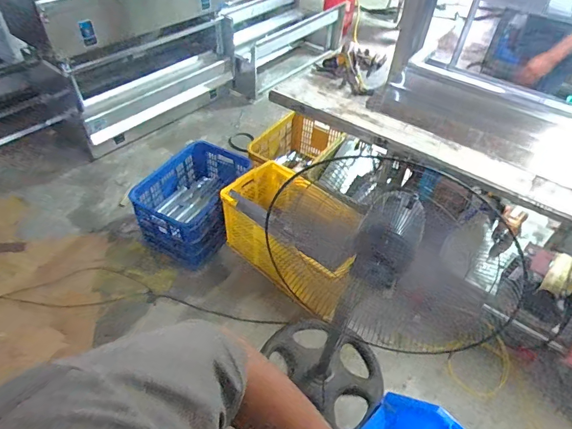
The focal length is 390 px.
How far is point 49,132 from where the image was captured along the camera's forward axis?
244.6cm

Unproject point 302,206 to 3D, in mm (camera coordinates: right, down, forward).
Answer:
(80, -40, 1897)

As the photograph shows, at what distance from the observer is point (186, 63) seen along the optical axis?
260.5cm

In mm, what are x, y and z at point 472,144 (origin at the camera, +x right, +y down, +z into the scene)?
(641, -240, 1331)

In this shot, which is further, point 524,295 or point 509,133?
point 509,133

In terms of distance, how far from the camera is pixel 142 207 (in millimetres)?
1826

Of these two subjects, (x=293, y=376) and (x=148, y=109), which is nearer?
(x=293, y=376)

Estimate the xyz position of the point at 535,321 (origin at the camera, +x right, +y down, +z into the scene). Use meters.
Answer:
(0.973, 0.418, 1.516)

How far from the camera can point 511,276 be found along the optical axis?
5.204 feet

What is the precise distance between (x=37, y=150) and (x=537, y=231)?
2762 mm

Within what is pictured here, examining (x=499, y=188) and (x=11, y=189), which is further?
(x=11, y=189)

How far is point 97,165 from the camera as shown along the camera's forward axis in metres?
2.169

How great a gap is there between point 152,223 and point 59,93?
4.259ft

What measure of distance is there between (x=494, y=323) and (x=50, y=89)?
2.650m

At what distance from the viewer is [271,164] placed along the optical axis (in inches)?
74.54

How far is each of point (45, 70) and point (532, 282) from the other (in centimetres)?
270.5

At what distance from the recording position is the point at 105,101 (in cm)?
220.2

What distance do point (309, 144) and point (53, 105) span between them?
1.609 meters

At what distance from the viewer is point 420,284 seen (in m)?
1.732

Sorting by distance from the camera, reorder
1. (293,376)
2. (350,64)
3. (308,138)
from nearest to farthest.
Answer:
(293,376)
(350,64)
(308,138)

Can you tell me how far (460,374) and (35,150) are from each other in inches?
102.19

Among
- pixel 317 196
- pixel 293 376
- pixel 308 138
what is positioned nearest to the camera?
pixel 293 376

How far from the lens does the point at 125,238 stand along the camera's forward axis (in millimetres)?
1849
